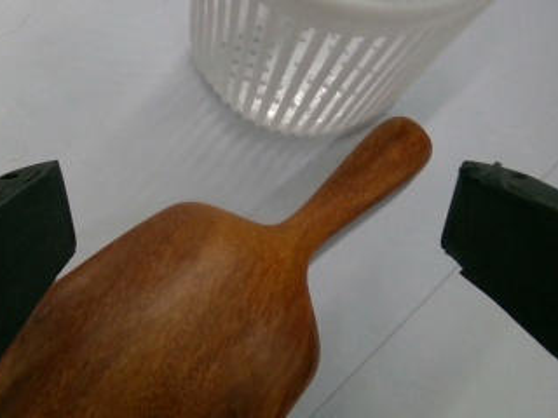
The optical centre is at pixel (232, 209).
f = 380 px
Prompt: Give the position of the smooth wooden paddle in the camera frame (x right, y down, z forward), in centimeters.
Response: (-1.9, 3.7, 11.3)

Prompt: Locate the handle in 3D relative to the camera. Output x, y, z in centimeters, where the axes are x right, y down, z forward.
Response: (7.0, -2.3, 16.7)

